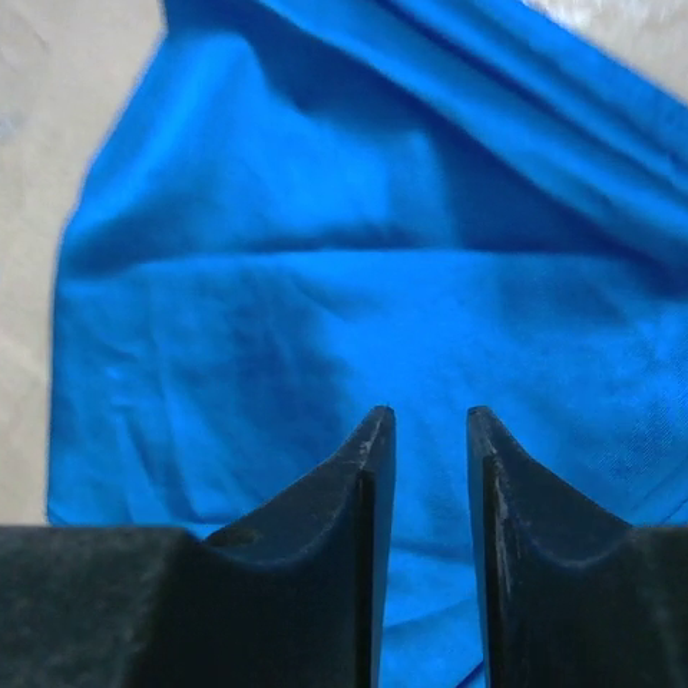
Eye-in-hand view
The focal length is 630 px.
Q: Question for the scene: gripper goes 20 cm ahead in its facing direction — is the cloth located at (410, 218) still beyond it? Reply YES or NO.
A: NO
